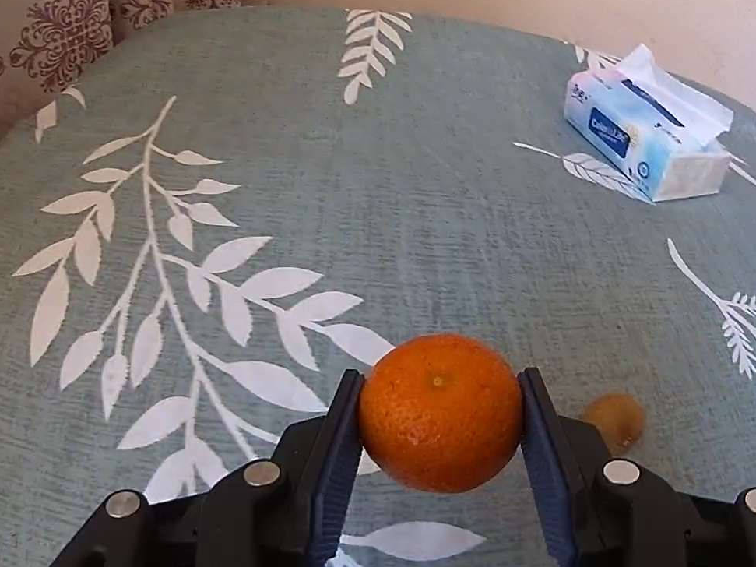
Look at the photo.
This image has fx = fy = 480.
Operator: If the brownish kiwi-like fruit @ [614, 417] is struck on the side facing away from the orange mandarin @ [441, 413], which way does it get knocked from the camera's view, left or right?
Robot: left
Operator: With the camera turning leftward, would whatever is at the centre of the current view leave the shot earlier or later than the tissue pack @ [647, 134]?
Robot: later
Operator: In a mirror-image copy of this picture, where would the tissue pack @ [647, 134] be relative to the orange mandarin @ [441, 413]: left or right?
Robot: left
